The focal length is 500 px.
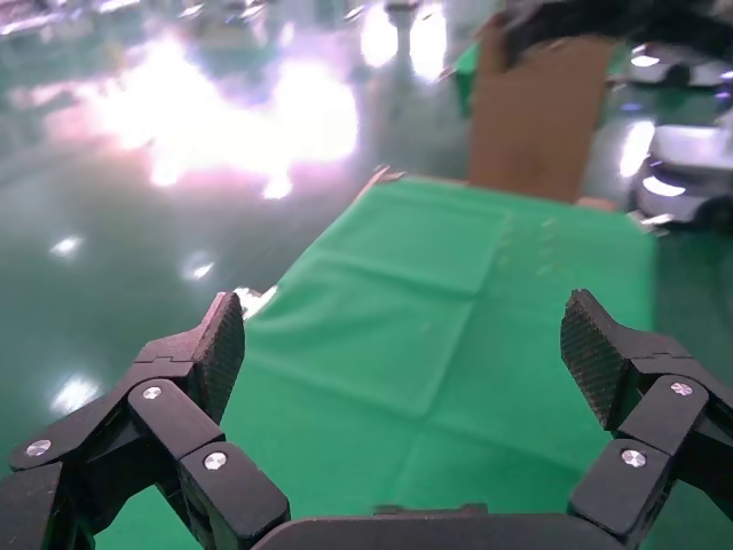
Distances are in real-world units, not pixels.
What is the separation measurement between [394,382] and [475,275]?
271 mm

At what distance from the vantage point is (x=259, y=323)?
720 mm

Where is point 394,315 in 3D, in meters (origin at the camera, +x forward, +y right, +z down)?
(0.750, 0.042, 0.061)

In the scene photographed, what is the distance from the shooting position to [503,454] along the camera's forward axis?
0.567 meters

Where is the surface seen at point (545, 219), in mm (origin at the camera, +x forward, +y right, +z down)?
(971, 350, -108)

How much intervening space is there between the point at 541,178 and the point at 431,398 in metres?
1.255

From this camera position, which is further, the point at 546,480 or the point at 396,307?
the point at 396,307

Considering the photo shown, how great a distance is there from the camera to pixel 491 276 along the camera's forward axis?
0.828 meters

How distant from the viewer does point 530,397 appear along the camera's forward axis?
0.633 metres

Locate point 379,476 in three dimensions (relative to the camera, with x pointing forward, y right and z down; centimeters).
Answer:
(54.7, 1.4, 22.2)

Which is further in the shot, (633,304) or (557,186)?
(557,186)

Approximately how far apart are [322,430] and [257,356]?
0.477ft

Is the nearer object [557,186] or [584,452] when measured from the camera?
[584,452]

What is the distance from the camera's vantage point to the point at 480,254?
0.874 metres

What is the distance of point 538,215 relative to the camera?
981 mm

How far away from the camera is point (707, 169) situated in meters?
1.866

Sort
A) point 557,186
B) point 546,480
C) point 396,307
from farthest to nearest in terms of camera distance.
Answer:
point 557,186
point 396,307
point 546,480

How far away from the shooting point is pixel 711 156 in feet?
6.277

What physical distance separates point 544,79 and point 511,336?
1064 mm

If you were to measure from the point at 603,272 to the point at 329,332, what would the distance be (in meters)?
0.478

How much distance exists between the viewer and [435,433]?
58.9 cm

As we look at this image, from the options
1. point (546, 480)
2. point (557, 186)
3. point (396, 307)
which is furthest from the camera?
point (557, 186)

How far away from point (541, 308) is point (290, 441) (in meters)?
0.429
